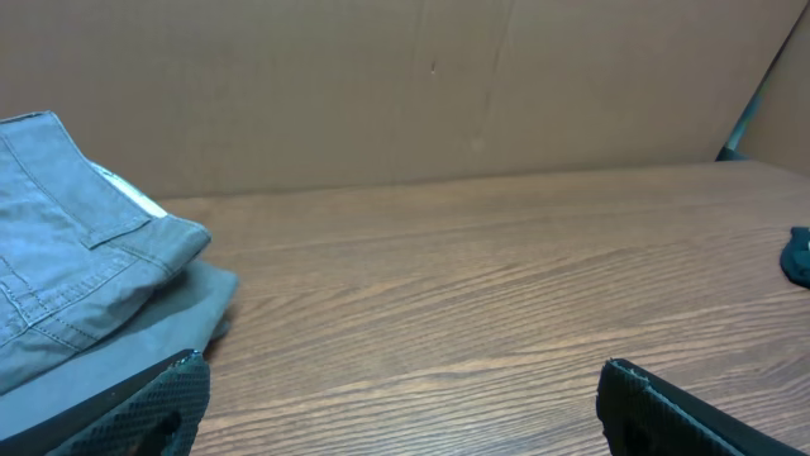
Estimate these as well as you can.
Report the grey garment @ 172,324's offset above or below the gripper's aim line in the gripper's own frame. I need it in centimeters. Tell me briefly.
The gripper should go 11.4 cm down.
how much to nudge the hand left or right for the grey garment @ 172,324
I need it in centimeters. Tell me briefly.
Approximately 16.3 cm to the left.
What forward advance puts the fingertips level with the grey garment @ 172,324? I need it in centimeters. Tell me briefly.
Around 15.6 cm to go.
